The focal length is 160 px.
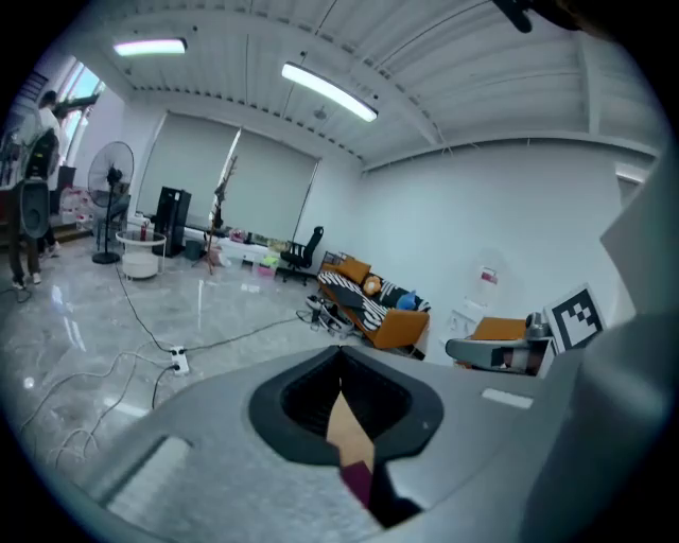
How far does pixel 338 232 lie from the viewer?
353.9cm

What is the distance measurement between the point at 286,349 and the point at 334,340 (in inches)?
20.74

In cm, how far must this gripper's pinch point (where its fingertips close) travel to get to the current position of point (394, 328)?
147.0

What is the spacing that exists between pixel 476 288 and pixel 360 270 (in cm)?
173.4

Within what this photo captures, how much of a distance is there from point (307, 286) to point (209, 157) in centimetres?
313.4

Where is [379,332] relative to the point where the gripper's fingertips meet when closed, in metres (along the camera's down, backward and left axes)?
(0.496, -1.294, -0.361)

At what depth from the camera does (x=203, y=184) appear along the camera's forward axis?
2.255 metres

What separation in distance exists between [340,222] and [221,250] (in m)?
2.434

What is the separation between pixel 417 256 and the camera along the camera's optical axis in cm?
192.1

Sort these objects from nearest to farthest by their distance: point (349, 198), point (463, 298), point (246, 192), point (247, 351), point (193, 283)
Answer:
1. point (247, 351)
2. point (463, 298)
3. point (193, 283)
4. point (246, 192)
5. point (349, 198)

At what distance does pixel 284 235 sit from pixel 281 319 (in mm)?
2129

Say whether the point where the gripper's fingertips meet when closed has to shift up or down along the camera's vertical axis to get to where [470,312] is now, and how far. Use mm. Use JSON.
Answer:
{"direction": "down", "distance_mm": 270}

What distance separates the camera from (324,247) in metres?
3.515

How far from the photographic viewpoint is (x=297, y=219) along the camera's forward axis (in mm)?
3247

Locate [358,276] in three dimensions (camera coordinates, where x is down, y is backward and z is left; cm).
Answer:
(5.6, -259.9, -30.9)

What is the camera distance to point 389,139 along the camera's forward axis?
2143 millimetres

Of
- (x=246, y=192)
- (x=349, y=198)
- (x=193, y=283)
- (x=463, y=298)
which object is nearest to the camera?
(x=463, y=298)

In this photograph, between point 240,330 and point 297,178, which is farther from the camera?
point 297,178

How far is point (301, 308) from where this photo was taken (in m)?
2.037

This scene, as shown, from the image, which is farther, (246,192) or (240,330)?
(246,192)

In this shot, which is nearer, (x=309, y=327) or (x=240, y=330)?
(x=240, y=330)

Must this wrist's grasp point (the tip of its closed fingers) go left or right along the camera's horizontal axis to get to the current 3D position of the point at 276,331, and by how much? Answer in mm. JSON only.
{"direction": "left", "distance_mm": 603}

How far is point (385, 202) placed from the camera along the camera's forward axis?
2603 millimetres

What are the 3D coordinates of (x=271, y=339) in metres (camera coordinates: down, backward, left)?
(0.589, -1.288, 0.595)

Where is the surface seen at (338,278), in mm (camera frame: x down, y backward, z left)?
(87, -2504, 2)

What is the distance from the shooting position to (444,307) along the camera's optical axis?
1.516m

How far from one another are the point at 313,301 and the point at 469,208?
85.67 inches
